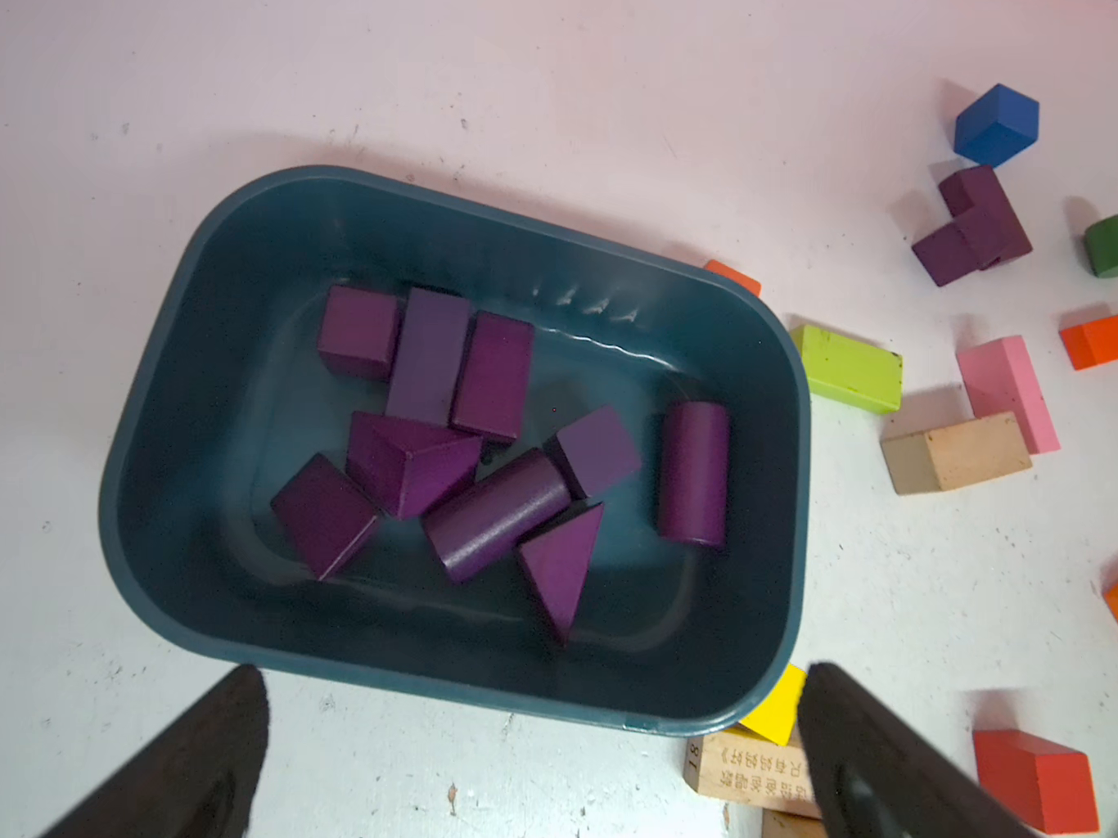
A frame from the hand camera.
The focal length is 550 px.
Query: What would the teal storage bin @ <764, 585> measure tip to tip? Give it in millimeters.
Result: About 243 millimeters.
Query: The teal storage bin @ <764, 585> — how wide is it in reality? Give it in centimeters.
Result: Close to 16.2 centimeters.
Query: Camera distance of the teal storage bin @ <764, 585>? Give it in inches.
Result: The camera is 8.6 inches from the teal storage bin @ <764, 585>.
